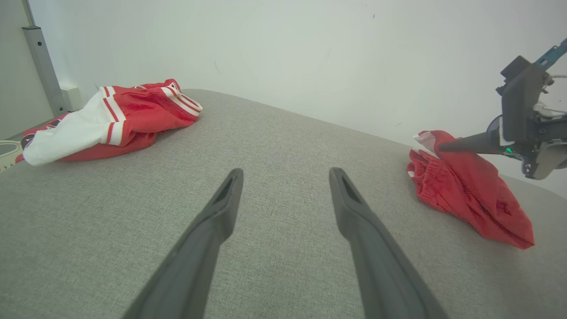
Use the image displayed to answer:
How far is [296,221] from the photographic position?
0.809 feet

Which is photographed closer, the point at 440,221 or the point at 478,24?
the point at 440,221

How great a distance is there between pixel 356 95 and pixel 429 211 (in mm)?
432

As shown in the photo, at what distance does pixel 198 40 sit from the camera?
0.630 m

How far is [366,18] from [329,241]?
1.879ft

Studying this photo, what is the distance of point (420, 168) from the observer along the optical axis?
0.330 meters

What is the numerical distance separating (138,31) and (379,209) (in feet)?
2.755

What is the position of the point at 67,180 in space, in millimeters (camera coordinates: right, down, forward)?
(-253, 15, 237)

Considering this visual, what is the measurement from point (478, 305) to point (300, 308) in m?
0.195

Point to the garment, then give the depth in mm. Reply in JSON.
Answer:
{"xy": [469, 195], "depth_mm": 284}

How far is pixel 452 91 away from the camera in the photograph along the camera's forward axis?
57.8 centimetres

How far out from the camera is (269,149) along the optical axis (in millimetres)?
341

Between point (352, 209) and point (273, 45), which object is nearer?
point (352, 209)

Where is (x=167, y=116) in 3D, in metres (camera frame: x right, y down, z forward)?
(-0.170, -0.075, 0.309)

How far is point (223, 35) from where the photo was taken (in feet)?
2.003

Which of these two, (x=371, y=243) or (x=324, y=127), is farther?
(x=324, y=127)

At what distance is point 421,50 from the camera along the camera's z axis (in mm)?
545

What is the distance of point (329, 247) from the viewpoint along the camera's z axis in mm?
231
